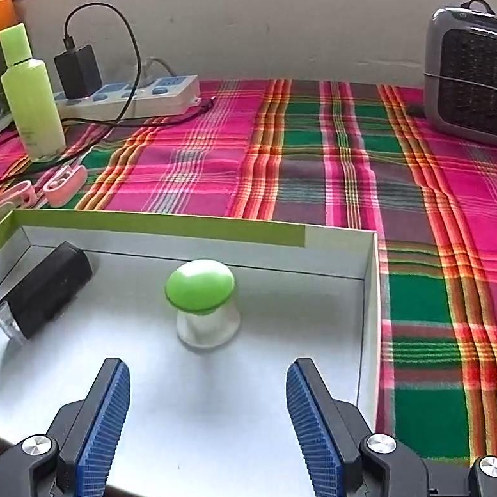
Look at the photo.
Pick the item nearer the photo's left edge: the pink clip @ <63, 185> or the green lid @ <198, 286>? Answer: The pink clip.
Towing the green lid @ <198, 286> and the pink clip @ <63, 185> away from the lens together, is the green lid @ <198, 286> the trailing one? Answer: Yes.
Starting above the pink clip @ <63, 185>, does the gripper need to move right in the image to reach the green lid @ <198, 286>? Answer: Yes.
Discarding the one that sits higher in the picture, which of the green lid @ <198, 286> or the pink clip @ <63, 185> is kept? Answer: The green lid.
